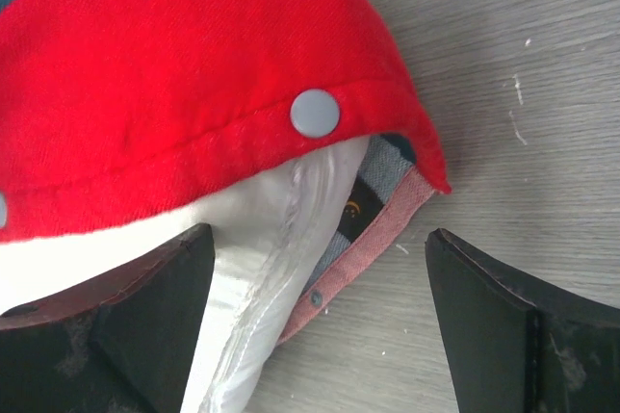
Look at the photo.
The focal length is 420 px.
Operator: How far to go forward till I'm level with the pillowcase at (x=165, y=77)? Tell me briefly.
Robot: About 1.7 cm along the axis.
Operator: In the left-right direction, how far is the pillowcase at (x=165, y=77) from the fingers? Tell me briefly.
Robot: Looks like 4.3 cm left.
